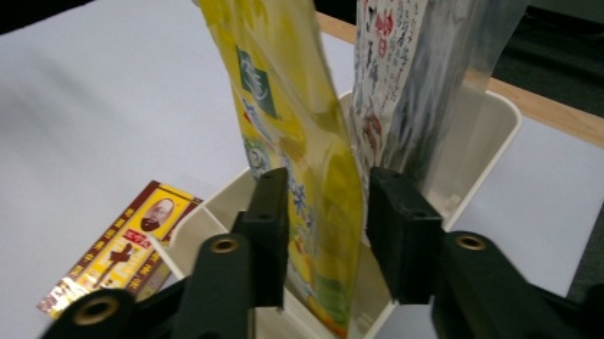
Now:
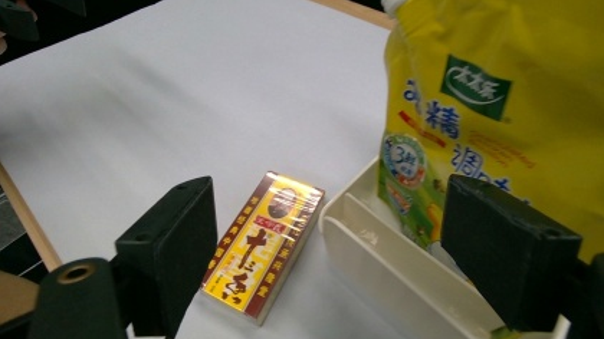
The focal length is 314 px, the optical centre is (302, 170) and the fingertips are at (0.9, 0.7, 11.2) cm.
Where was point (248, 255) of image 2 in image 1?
[107, 273]
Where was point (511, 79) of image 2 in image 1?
[265, 70]
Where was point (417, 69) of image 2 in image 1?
[228, 62]
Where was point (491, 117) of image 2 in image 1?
[270, 114]
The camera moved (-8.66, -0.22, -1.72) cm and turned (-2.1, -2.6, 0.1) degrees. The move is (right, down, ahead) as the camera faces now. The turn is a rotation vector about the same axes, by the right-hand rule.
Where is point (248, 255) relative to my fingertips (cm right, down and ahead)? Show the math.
Match in image 1: (107, 273)
Lens distortion: small
Corrected for the turn = (107, 273) rotated by (2.1, 2.6, -0.1) degrees = (128, 258)
Shift in x = 128 - 248 = -120 px
Pixels from centre = 128 - 302 = -174 px
Depth = (focal length * move right - pixels from centre * move ahead) / shift = (314 * (-8.66) - (-174) * (-1.72)) / (-120) = (-2719.24 - 299.28) / (-120) = -3018.52 / (-120) = 25.2 cm
Right of the camera = (x - centre x) * depth / focal length = (248 - 302) * 25.2 / 314 = -4.3 cm
Down from the camera = (y - centre y) * depth / focal length = (255 - 170) * 25.2 / 314 = 6.8 cm
From the fingertips = (right, down, depth) - fingertips = (-4.3, 6.8, 25.2) - (0.9, 0.7, 11.2) = (-5.2, 6.1, 14.0) cm
Between the fingers? no
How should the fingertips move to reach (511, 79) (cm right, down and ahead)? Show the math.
Match in image 1: (265, 70)
Lens distortion: small
Corrected for the turn = (265, 70) rotated by (2.1, 2.6, -0.1) degrees = (279, 58)
Shift in x = 279 - 511 = -232 px
Pixels from centre = 279 - 302 = -23 px
Depth = (focal length * move right - pixels from centre * move ahead) / shift = (314 * (-8.66) - (-23) * (-1.72)) / (-232) = (-2719.24 - 39.56) / (-232) = -2758.8 / (-232) = 11.9 cm
Right of the camera = (x - centre x) * depth / focal length = (511 - 302) * 11.9 / 314 = 7.9 cm
Down from the camera = (y - centre y) * depth / focal length = (79 - 170) * 11.9 / 314 = -3.4 cm
From the fingertips = (right, down, depth) - fingertips = (7.9, -3.4, 11.9) - (0.9, 0.7, 11.2) = (7.0, -4.1, 0.7) cm
Between the fingers? no
